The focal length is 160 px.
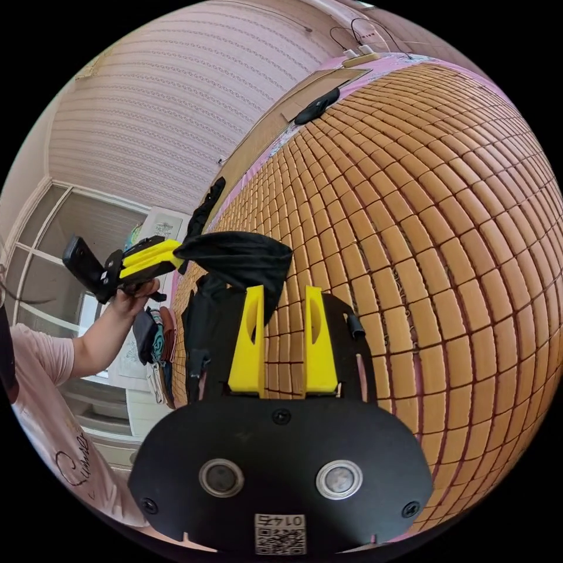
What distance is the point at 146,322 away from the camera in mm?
782

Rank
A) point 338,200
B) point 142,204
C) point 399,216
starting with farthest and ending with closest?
point 142,204, point 338,200, point 399,216

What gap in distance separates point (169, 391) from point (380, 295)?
1.309 meters

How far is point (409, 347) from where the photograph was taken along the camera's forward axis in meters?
0.111

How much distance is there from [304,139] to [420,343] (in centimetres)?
47.4

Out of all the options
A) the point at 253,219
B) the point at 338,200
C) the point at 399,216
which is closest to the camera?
the point at 399,216

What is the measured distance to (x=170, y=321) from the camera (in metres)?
0.874

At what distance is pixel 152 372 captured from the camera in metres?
0.810

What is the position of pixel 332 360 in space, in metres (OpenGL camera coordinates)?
(0.023, -0.033, -0.068)

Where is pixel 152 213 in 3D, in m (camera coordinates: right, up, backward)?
(-1.532, 0.864, -1.493)

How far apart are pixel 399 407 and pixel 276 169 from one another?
517mm

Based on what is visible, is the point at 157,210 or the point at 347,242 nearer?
the point at 347,242

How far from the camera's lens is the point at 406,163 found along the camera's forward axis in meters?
0.131

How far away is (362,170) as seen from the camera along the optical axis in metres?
0.180

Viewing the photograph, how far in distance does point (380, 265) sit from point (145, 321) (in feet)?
3.785

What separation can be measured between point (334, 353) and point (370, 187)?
20.4 cm

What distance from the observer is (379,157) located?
0.526 ft

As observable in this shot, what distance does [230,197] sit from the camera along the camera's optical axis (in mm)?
655

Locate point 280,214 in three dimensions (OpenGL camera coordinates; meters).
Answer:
(-0.002, 0.140, -0.306)

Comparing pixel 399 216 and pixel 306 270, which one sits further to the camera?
pixel 306 270

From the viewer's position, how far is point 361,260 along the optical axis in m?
0.165

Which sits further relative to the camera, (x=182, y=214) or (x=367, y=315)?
(x=182, y=214)

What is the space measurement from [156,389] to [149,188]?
195.0 centimetres
